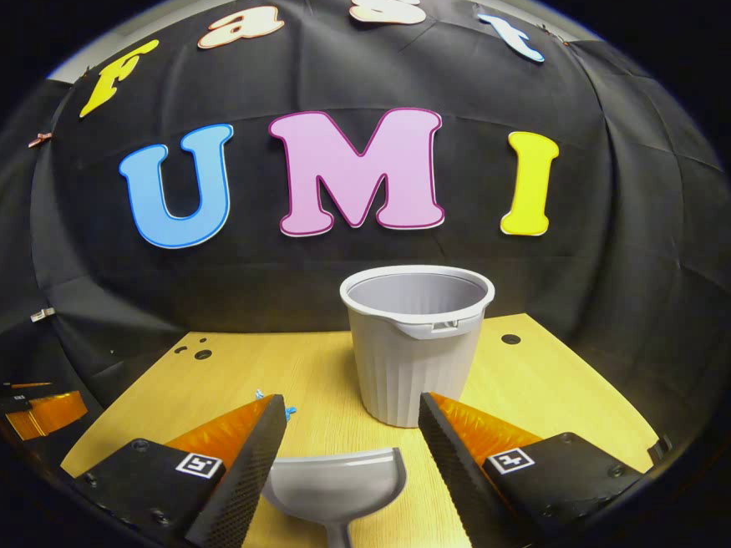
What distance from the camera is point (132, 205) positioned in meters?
0.459

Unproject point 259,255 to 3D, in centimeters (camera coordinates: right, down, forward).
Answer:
(-24.5, -5.1, 58.6)

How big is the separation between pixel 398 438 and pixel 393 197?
0.528 metres

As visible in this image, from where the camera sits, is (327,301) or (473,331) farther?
(327,301)

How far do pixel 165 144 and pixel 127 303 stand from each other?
537mm

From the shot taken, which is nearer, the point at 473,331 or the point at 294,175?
the point at 473,331

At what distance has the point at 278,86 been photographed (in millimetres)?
429

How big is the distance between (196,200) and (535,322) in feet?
3.173

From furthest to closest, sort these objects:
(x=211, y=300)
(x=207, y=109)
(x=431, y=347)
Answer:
(x=211, y=300), (x=207, y=109), (x=431, y=347)

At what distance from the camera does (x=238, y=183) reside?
1.682ft

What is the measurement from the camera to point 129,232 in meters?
0.500

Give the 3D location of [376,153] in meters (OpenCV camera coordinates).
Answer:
(0.027, -0.290, 0.515)

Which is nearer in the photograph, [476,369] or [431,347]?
[431,347]

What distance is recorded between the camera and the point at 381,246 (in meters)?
0.603

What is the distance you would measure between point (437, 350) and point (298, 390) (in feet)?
1.067

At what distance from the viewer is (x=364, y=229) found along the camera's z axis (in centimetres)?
58.4

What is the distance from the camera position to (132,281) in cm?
55.5

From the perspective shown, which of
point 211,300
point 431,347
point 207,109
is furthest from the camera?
point 211,300

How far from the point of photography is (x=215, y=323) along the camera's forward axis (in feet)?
2.154

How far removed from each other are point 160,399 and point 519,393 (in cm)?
75.0

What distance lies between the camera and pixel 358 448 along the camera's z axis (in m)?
0.333

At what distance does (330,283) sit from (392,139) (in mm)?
399

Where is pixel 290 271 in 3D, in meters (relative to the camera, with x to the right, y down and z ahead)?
(-0.176, -0.006, 0.610)
